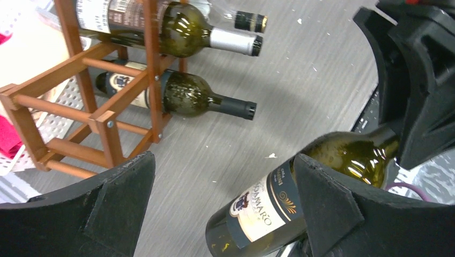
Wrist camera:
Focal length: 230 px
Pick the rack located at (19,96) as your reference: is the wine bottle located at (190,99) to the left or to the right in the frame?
Right.
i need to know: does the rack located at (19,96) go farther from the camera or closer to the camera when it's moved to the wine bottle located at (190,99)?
Farther.
